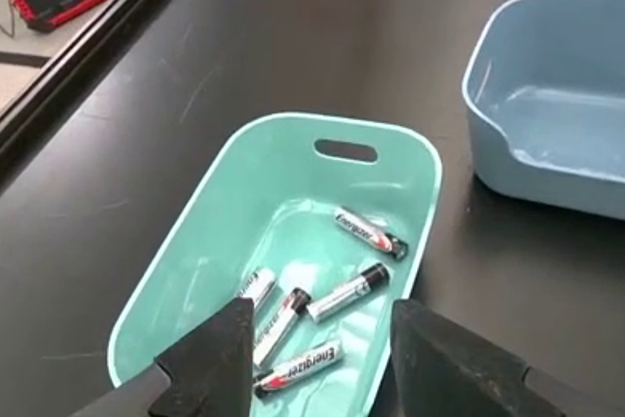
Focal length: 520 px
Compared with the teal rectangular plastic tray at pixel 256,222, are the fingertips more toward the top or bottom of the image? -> bottom
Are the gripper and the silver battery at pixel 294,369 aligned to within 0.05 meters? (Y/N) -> N
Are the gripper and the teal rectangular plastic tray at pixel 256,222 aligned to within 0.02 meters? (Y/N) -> N
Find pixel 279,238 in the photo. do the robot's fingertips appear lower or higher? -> lower
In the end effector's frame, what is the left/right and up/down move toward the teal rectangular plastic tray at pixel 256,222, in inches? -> 0.8 inches to the left, then 1.3 inches down
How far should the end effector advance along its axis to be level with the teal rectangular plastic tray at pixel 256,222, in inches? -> ~6.5 inches
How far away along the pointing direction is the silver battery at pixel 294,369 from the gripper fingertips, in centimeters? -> ~9.8 centimeters
